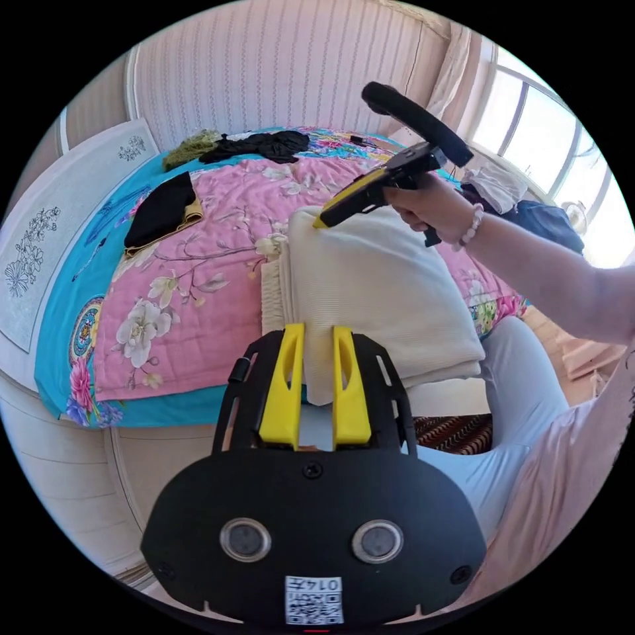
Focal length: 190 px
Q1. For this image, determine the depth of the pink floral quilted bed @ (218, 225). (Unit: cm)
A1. 35.5cm.

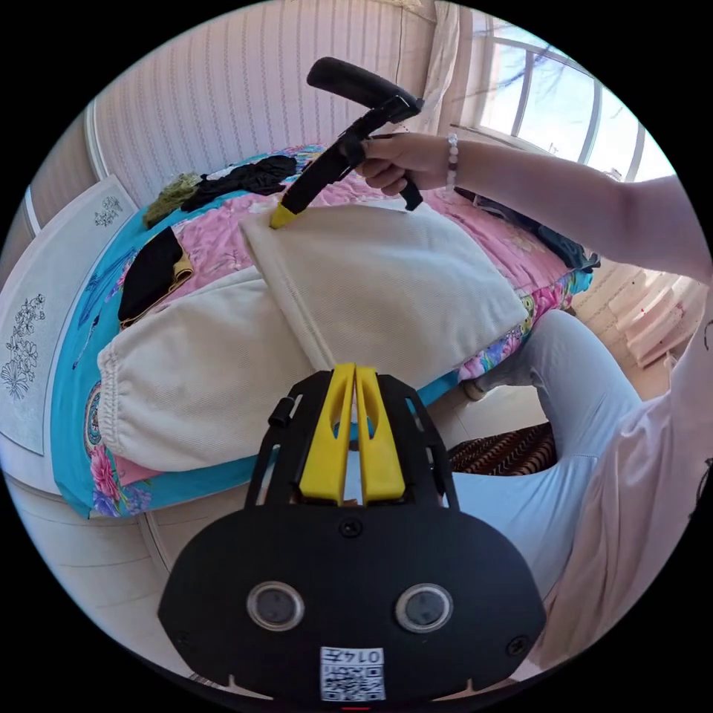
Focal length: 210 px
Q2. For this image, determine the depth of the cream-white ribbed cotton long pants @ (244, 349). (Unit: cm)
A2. 24.3cm.

